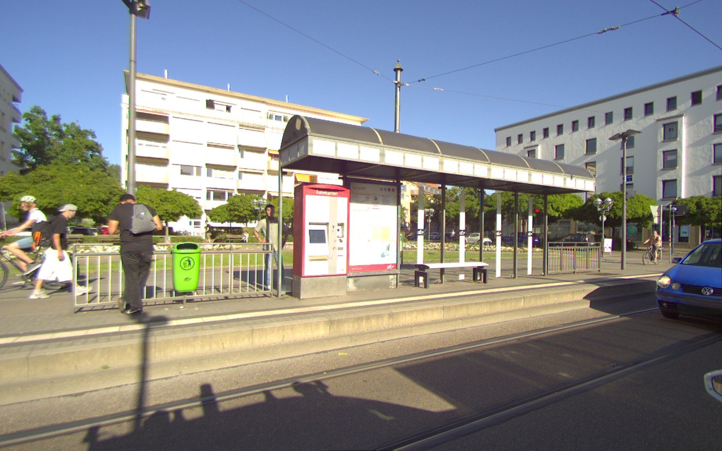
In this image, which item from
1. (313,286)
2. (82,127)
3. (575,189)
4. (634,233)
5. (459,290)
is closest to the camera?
(313,286)

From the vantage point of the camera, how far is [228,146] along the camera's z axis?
48.7 m

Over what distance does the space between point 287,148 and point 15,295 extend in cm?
551

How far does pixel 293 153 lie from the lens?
5.91 m

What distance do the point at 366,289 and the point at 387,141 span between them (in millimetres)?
2887

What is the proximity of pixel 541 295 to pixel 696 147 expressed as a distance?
1794 inches

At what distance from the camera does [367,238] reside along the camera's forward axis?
755 centimetres

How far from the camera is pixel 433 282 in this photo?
8.24 metres

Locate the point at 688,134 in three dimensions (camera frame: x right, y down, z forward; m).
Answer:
(34.56, -9.59, 39.41)

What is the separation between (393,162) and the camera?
6294 millimetres

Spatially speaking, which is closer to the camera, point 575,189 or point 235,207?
point 575,189

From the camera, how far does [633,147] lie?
4377cm

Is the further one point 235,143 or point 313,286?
point 235,143

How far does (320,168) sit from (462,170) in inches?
107

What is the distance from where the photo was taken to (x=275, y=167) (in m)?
6.60

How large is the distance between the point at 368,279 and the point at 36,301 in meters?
5.61

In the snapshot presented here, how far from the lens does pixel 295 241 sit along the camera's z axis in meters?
6.55

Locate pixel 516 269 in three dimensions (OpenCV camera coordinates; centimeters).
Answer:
(482, 125, 1167)

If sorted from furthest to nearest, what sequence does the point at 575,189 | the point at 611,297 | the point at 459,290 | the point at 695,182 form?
the point at 695,182 > the point at 575,189 > the point at 611,297 > the point at 459,290

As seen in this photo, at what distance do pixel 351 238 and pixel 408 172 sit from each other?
2.05m

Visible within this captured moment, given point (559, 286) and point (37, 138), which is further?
point (37, 138)

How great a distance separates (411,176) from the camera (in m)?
8.11

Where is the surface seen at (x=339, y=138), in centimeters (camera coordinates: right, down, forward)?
(-38, -135, 581)
